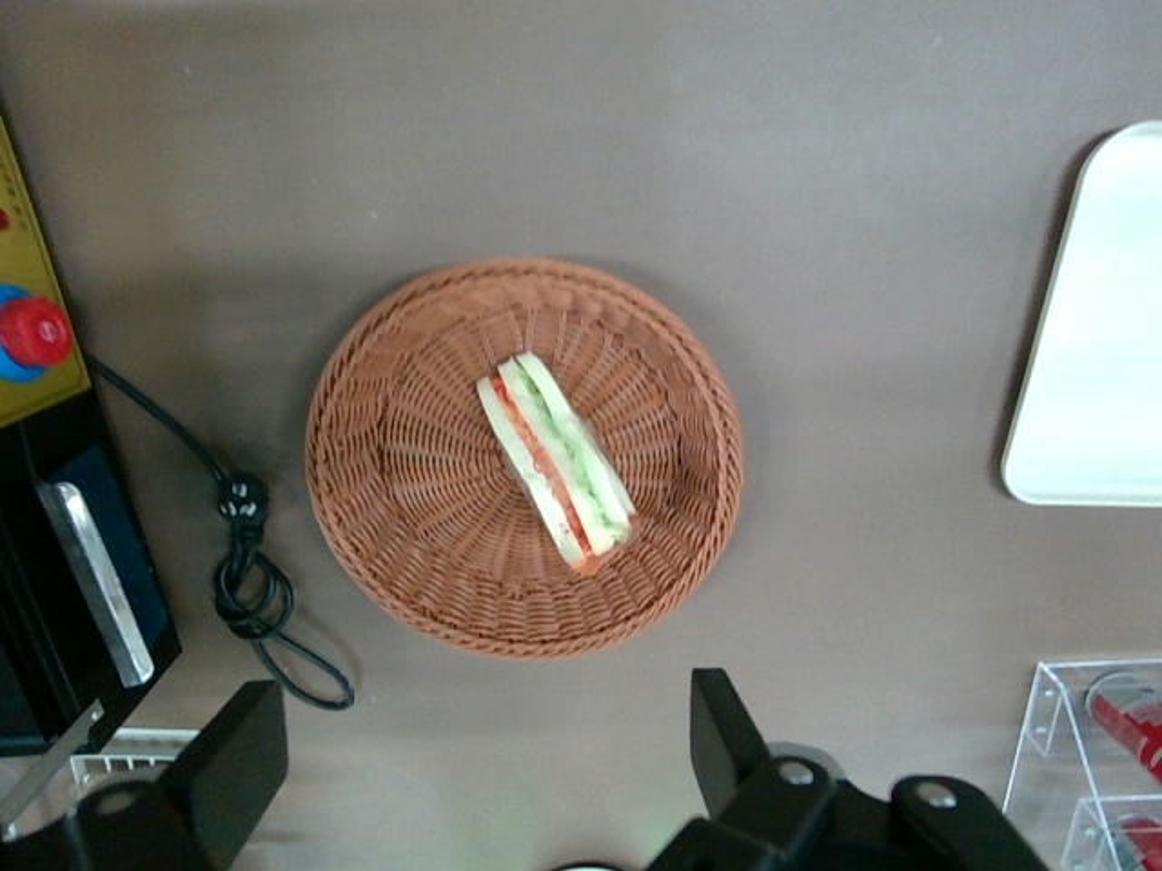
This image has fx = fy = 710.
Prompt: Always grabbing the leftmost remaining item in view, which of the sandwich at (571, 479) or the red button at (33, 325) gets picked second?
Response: The sandwich.

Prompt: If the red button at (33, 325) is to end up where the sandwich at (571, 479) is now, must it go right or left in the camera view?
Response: Right.

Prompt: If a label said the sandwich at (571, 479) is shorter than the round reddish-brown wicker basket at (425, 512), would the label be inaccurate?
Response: No.

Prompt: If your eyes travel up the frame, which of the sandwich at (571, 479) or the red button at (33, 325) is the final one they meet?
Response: The red button.

